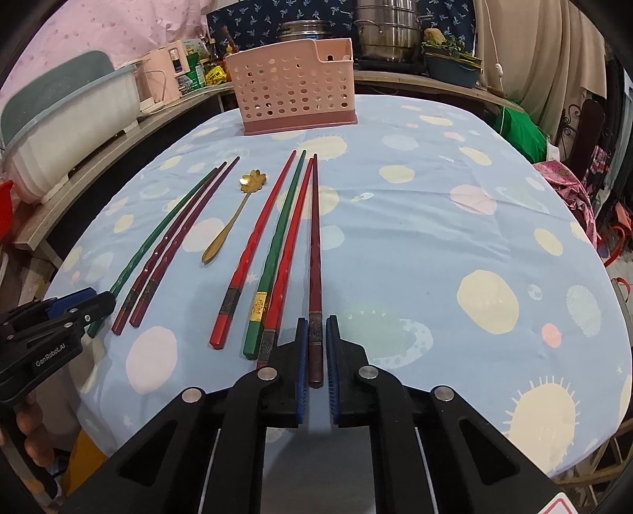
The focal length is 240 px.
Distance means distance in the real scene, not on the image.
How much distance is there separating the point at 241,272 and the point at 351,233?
8.1cm

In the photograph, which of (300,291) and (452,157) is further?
(452,157)

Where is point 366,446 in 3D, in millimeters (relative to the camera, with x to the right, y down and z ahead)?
(22, 81, 87)

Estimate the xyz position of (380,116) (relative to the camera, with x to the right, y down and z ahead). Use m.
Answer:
(0.105, -0.252, 0.349)

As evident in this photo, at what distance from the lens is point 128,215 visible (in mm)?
244

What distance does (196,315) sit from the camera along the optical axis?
0.14 m

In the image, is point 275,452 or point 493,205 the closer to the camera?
point 275,452

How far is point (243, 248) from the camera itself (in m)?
0.18

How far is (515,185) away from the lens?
202mm

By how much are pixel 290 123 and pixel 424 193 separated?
0.813 ft

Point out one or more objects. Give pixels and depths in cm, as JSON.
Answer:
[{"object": "dark maroon chopstick", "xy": [315, 253], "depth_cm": 16.2}, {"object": "gold flower-bowled spoon", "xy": [234, 218], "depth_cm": 20.2}, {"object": "pink perforated plastic basket", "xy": [295, 93], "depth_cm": 29.2}, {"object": "pale blue planet-print cloth", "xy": [415, 245], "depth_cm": 15.9}]

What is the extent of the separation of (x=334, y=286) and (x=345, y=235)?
4.4cm

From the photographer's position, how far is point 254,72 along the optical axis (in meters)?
0.27

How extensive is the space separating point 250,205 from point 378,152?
0.15 metres

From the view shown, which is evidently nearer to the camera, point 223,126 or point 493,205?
point 493,205

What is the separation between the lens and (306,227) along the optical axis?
0.18m

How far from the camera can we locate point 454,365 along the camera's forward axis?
0.344 ft

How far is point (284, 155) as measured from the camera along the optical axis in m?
0.27
